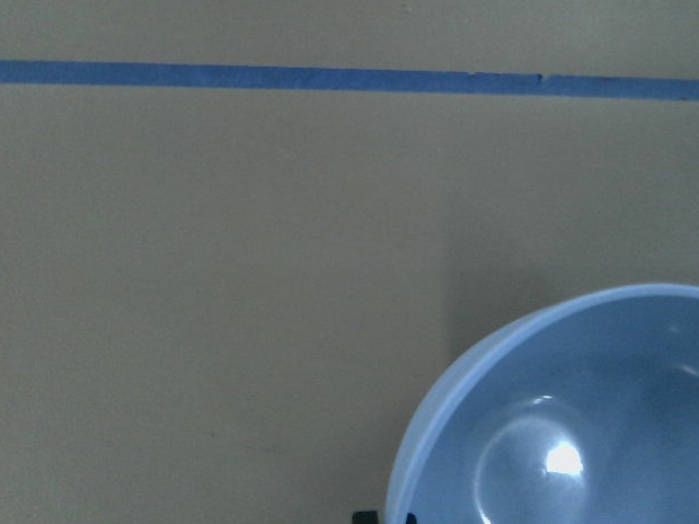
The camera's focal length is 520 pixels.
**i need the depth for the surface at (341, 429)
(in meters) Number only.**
0.213

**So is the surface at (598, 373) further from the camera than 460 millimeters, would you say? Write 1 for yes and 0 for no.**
0

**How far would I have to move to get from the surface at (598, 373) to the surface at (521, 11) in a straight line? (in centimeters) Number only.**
15.7

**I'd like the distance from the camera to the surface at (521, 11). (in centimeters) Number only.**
23.1

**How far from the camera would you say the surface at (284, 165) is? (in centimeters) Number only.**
21.9

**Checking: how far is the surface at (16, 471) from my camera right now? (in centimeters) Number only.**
20.4

